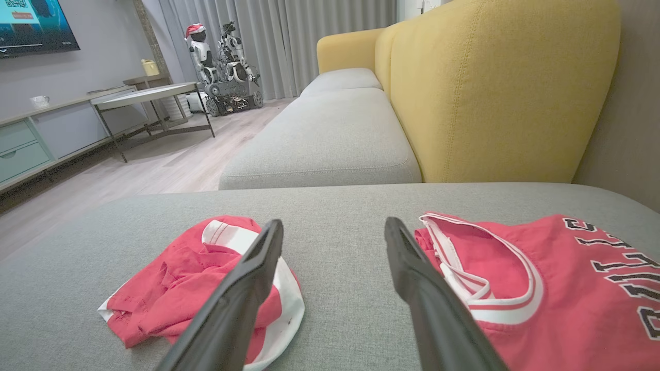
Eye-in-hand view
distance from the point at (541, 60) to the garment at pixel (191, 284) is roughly 24.6 inches
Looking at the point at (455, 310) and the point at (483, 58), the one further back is the point at (483, 58).
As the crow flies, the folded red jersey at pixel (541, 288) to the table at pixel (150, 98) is 94.4 inches.
